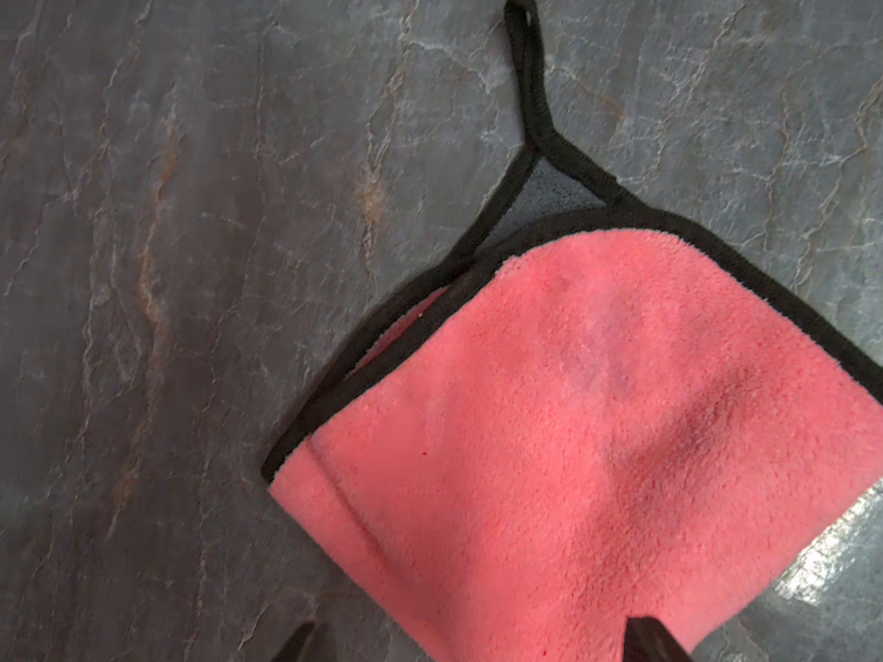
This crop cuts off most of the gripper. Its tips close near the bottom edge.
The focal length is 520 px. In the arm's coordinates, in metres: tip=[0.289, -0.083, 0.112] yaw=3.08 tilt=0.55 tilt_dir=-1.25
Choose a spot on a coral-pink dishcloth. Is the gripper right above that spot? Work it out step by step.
Coral-pink dishcloth: at (587, 467)
Going straight down, the gripper lands at: (534, 516)
Error right in the image ≈ 0.018 m
Error up in the image ≈ 0.015 m
Image right, in the arm's axes = (cos(yaw), sin(yaw)) = (cos(3.08), sin(3.08)) = (-0.998, 0.062)
Image up, in the arm's axes = (-sin(yaw), cos(yaw)) = (-0.062, -0.998)
Move = error right × image right + error up × image up = 0.018 × (-0.998, 0.062) + 0.015 × (-0.062, -0.998) = (-0.019, -0.014) m
New position = tip + move = (0.289, -0.083) + (-0.019, -0.014) = (0.270, -0.097) m
Distance to move = √((-0.019)² + (-0.014)²) = 0.024 m
Lined up (within 0.02 m)? 0.024 ≥ 0.02, so no
